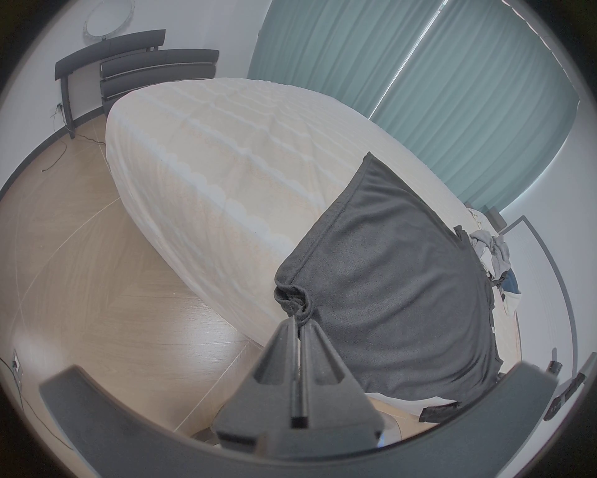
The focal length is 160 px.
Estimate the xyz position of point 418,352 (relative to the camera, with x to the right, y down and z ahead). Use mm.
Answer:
(132, 123, 127)

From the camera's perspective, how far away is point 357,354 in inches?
4.45

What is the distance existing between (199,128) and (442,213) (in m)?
0.683

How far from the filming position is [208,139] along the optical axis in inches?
7.11

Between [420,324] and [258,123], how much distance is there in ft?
1.277

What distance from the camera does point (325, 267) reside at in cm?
14.1

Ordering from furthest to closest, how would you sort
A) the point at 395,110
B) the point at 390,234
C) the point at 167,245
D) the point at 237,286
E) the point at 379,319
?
the point at 395,110
the point at 167,245
the point at 390,234
the point at 237,286
the point at 379,319

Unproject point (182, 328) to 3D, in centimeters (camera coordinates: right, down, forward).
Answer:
(-34.1, 26.2, 37.7)

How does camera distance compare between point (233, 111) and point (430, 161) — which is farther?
point (430, 161)

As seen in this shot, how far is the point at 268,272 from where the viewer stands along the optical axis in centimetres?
14.3

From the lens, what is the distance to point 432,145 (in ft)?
3.561

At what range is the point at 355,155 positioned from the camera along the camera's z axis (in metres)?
0.334

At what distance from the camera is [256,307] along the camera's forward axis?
6.76 inches

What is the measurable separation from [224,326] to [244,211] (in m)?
0.443

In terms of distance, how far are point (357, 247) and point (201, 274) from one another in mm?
218

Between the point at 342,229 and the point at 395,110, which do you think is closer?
the point at 342,229

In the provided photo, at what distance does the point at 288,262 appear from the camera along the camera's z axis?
134 millimetres

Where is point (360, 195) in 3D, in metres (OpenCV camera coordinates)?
(0.089, -0.061, 0.215)

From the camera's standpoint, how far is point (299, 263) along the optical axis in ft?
0.441

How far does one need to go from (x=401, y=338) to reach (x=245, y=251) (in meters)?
0.178

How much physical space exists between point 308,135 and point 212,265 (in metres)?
0.295

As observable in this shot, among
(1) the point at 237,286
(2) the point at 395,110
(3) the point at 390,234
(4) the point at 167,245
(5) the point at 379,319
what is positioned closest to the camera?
(5) the point at 379,319

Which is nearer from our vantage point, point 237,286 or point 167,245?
point 237,286
